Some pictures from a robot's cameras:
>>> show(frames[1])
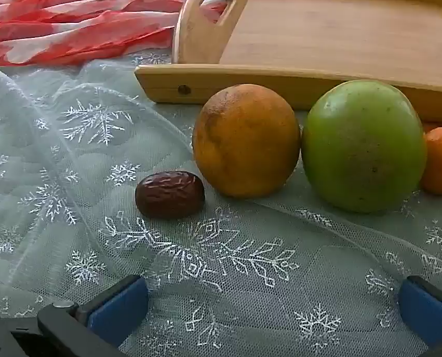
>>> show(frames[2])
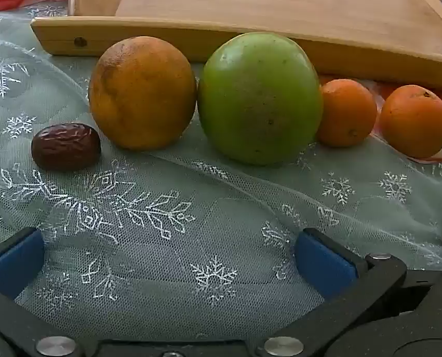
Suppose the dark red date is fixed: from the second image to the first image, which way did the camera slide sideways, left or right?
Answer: left
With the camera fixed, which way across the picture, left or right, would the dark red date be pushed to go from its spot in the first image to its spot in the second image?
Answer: left
